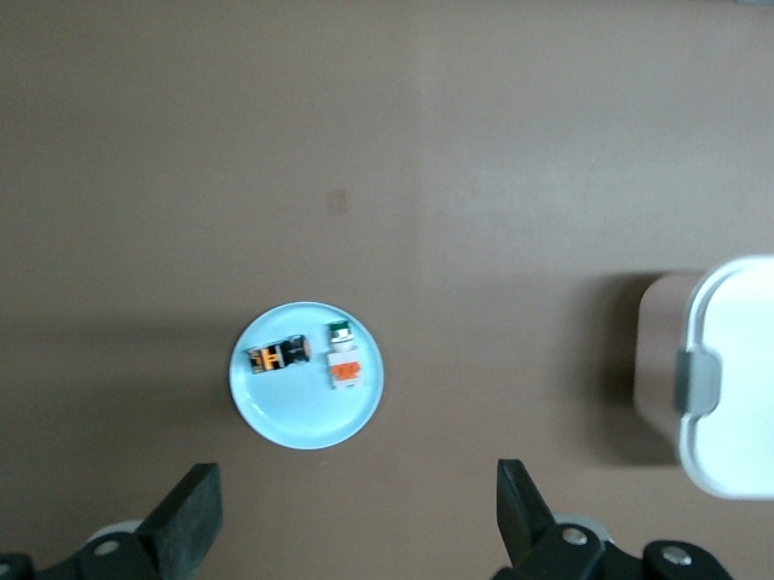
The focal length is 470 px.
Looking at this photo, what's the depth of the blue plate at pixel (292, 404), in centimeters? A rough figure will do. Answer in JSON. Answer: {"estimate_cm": 58}
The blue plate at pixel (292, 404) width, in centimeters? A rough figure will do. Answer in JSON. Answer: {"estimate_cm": 19}
